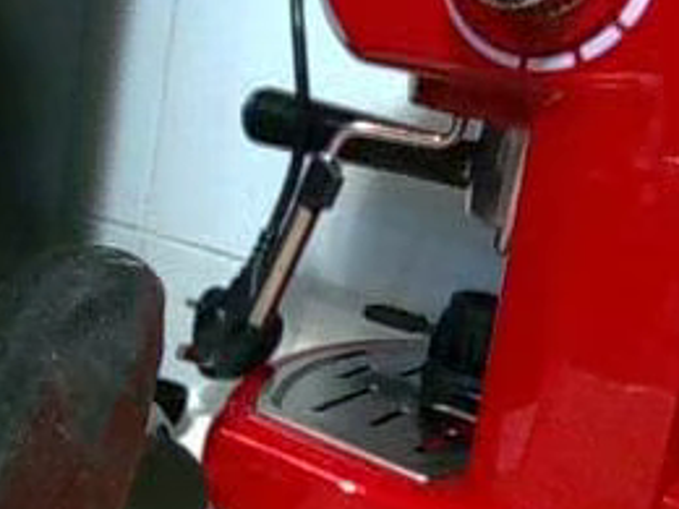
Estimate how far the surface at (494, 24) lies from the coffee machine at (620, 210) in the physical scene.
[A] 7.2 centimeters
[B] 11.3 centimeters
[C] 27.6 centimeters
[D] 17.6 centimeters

A

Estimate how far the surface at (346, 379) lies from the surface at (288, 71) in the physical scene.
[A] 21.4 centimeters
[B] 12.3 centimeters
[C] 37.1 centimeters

A

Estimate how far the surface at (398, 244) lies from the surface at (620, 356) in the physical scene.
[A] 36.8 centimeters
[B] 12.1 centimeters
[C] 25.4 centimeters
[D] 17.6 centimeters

C

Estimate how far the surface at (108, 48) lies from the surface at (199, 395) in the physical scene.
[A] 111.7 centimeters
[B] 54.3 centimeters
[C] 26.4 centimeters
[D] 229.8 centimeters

C

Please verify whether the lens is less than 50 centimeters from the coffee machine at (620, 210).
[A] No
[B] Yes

B

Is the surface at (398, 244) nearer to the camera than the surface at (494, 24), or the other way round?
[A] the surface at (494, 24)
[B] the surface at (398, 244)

A

